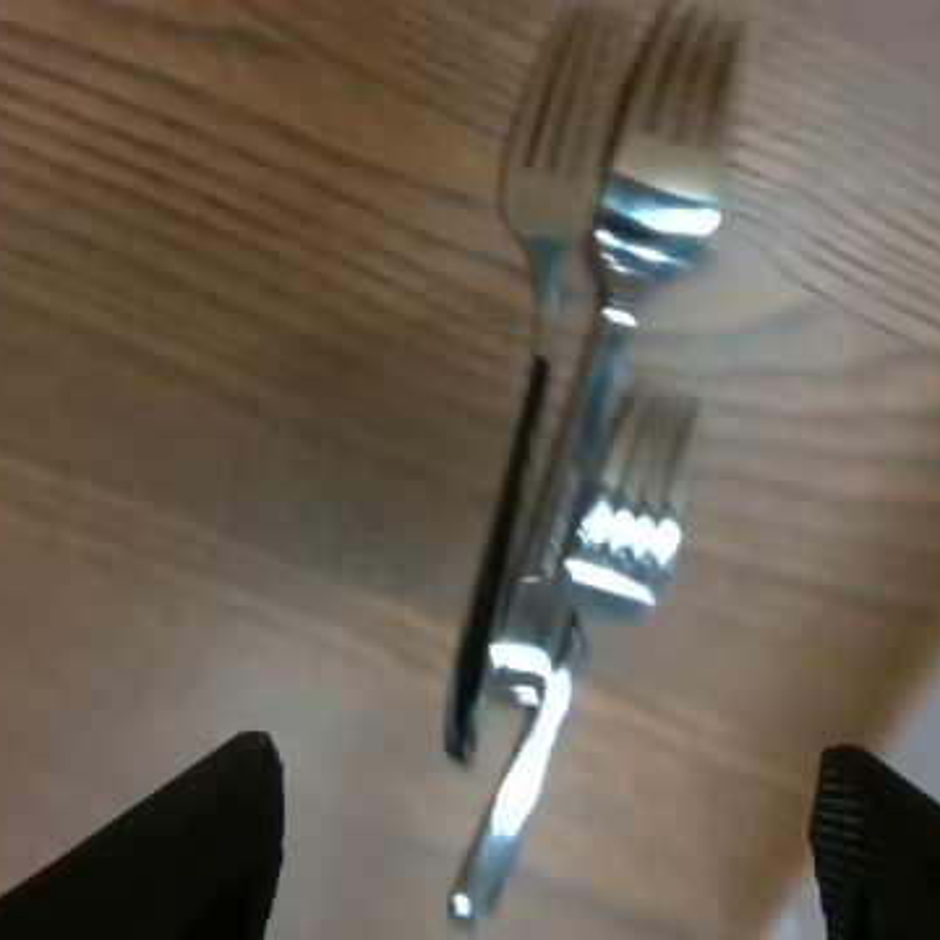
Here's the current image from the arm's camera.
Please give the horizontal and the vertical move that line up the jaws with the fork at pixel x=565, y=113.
right 0.3cm; up 6.0cm
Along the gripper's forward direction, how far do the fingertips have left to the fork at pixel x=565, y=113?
15.2cm
